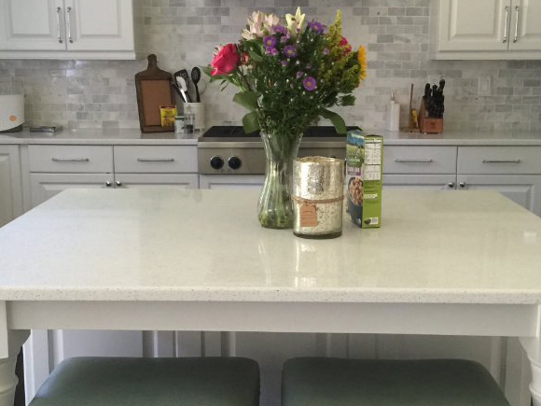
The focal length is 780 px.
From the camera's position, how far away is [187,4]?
4666mm

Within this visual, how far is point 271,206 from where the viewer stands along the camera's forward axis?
195cm

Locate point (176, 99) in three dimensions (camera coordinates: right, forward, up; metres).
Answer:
(-0.57, 4.77, 0.63)

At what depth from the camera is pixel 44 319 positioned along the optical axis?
1.54 metres

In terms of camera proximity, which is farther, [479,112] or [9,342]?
[479,112]

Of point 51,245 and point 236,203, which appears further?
point 236,203

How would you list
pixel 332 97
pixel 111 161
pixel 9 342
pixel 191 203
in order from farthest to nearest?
pixel 111 161 → pixel 191 203 → pixel 332 97 → pixel 9 342

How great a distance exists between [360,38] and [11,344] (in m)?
3.51

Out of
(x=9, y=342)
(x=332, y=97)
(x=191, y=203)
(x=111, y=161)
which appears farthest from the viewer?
(x=111, y=161)

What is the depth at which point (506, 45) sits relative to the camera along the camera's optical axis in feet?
14.2

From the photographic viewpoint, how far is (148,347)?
6.62 feet

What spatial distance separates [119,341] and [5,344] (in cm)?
50

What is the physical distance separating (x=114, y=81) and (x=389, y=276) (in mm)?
3564

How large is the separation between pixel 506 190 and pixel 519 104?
778 millimetres

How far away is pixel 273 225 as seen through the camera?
1956 mm

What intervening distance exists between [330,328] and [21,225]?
901mm

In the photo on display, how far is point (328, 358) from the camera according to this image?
1836mm

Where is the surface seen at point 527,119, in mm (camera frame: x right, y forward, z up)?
(1552, 4745, 501)

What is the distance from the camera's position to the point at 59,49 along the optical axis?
441 cm

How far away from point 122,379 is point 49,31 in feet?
10.2

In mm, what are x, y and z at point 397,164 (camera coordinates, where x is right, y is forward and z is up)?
(678, 4172, 203)

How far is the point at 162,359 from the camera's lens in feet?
6.01
